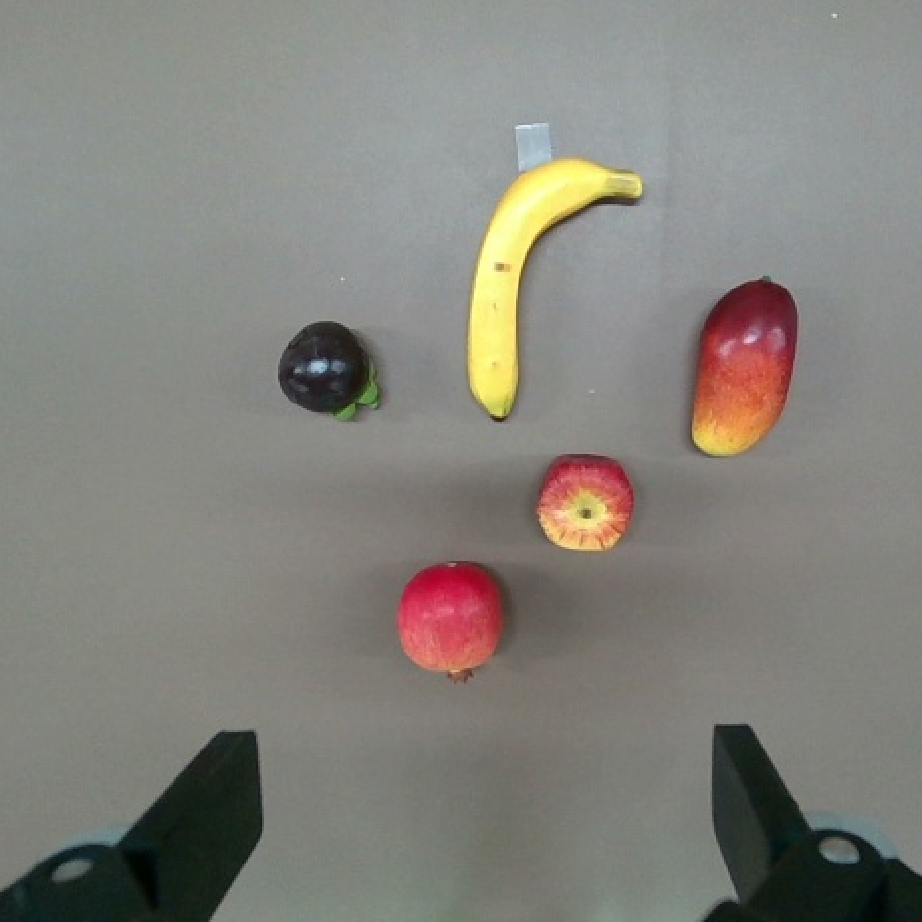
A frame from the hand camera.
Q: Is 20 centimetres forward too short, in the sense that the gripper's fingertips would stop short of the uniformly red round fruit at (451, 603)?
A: yes
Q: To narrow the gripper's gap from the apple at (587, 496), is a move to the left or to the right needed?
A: right
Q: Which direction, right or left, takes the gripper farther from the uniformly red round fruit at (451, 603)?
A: right
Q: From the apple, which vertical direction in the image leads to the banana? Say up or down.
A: up
